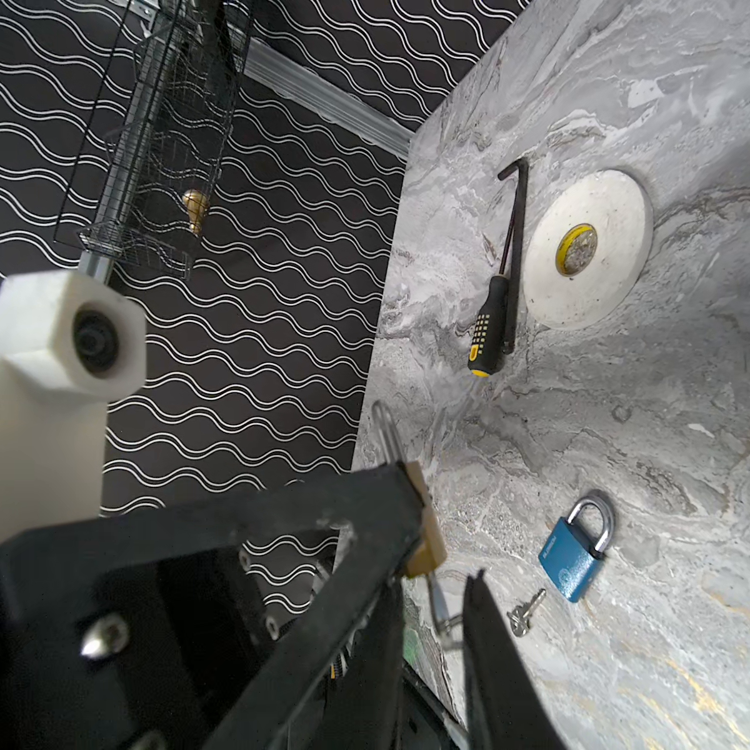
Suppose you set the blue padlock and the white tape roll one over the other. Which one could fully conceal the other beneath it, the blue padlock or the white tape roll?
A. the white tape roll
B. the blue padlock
A
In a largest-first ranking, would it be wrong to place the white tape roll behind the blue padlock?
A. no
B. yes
B
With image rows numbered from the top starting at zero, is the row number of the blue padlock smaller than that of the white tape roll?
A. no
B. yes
A
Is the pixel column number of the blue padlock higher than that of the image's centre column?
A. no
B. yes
B
